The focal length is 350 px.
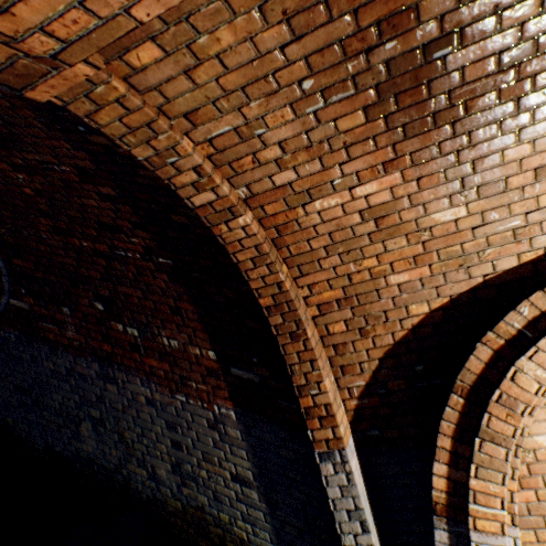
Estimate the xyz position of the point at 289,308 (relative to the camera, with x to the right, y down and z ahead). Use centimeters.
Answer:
(13, 25, 261)

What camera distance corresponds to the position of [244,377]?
3240 millimetres

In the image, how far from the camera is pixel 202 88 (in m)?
1.53

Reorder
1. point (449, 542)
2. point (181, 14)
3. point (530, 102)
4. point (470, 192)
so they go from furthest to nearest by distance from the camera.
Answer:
point (449, 542) > point (470, 192) > point (530, 102) > point (181, 14)

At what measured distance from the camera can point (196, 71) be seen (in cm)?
144

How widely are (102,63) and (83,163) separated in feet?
4.43

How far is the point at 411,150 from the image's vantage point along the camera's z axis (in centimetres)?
184

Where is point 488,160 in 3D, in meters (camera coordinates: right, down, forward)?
(1.21, -0.63, 1.83)

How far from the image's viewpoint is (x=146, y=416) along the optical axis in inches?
148

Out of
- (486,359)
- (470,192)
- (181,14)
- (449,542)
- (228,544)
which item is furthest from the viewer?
(228,544)

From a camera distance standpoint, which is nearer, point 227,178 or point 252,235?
point 227,178

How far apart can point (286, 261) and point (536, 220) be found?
1.63 metres

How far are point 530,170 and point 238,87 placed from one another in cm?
166

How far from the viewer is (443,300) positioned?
2.42 m

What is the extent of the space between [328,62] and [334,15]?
196 mm

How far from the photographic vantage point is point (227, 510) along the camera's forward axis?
11.5 feet

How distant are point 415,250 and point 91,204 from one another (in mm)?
2557

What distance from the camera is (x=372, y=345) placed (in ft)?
8.90

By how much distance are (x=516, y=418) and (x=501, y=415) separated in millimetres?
87

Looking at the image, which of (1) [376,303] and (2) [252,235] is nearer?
(2) [252,235]

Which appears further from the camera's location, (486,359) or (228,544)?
(228,544)

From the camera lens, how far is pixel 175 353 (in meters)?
3.49

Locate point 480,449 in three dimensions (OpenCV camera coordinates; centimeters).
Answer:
(134, 113, 227)
